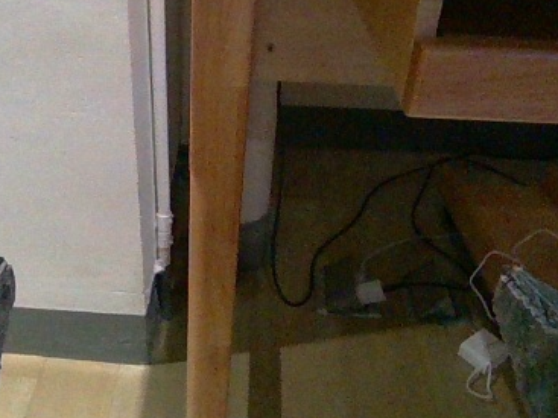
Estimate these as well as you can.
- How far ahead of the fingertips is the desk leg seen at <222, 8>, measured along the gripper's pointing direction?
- approx. 0.281 m
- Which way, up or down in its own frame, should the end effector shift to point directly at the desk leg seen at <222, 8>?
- down
